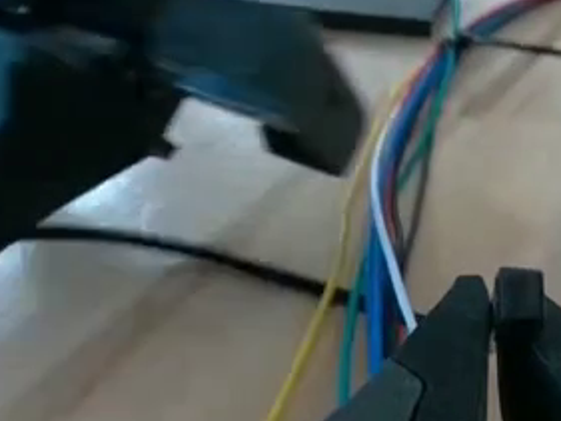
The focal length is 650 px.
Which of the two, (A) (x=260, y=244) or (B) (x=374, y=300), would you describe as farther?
(A) (x=260, y=244)

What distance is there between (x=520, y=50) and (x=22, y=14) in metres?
0.197

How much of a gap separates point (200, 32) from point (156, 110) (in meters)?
0.055

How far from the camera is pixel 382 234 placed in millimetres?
197

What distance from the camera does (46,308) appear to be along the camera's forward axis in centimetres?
20.4

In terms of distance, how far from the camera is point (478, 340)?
7.6 cm

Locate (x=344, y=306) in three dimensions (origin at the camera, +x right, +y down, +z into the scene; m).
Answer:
(0.019, 0.027, 0.185)

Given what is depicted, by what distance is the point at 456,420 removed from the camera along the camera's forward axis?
5.9 cm

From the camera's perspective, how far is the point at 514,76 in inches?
10.26

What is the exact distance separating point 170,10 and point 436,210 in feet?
0.351

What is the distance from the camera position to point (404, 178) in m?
0.222

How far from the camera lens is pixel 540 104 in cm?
24.3

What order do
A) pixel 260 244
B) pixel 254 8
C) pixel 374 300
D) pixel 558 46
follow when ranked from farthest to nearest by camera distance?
pixel 558 46 → pixel 260 244 → pixel 374 300 → pixel 254 8

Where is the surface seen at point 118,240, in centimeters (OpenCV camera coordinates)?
(-4.9, 0.9, 22.1)

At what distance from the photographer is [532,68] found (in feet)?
0.862

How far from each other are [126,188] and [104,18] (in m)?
0.077

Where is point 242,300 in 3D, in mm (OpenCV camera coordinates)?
(-10, 26, 193)

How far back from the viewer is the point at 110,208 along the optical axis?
0.766 feet

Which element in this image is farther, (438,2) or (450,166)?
(438,2)

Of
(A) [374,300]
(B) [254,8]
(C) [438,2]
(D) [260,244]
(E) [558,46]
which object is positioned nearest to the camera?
(B) [254,8]

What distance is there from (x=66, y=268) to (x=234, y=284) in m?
0.053

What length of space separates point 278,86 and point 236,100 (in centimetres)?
1.9

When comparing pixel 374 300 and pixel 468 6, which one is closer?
pixel 374 300
